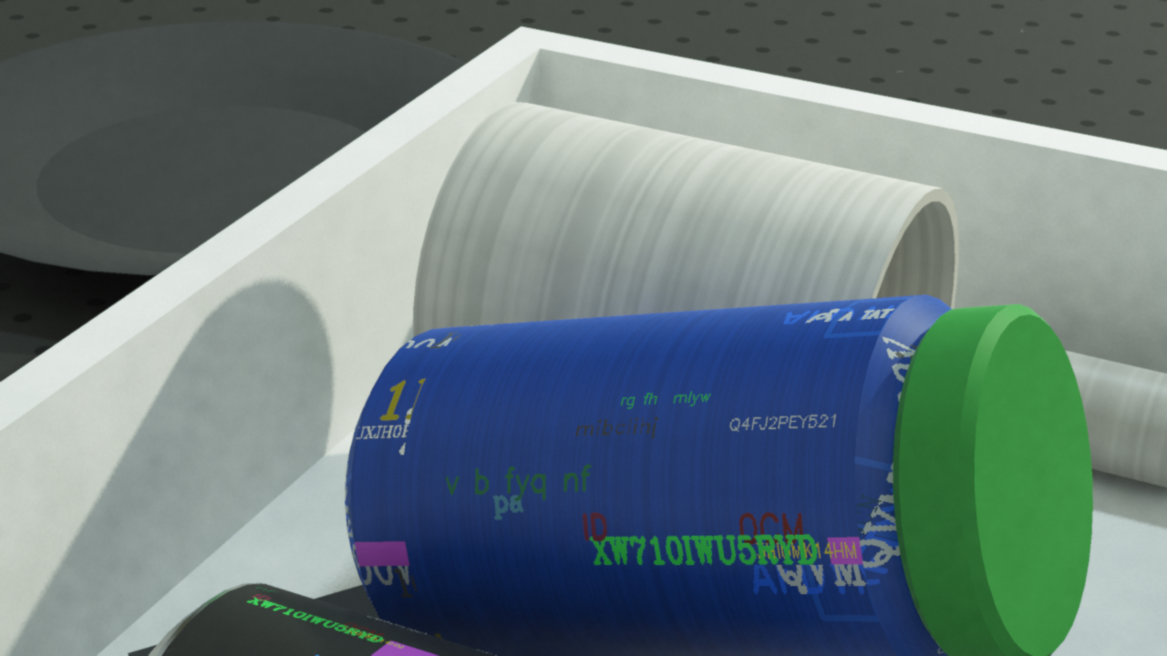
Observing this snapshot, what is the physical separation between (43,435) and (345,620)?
0.341 ft

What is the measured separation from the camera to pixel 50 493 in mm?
489

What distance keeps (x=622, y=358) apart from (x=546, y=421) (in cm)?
1.9

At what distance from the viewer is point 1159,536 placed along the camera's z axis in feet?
1.872

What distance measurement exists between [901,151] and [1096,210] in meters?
0.056

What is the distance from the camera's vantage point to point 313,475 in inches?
23.20

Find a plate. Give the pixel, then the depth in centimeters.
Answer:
(182, 131), 78.2 centimeters

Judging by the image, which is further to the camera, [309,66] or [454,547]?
[309,66]

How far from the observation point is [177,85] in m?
0.807

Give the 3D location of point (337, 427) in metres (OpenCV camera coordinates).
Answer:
(-0.065, 0.026, 0.601)

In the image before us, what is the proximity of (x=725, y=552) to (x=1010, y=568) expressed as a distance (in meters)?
0.050

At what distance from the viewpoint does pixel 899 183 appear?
0.522 m

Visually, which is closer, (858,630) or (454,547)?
(858,630)

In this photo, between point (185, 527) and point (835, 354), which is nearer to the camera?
point (835, 354)

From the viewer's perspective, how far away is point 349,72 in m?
0.810

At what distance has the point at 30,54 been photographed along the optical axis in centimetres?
80.2

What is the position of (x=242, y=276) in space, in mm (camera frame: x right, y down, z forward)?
(-81, -12, 541)

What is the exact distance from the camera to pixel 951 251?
553 mm
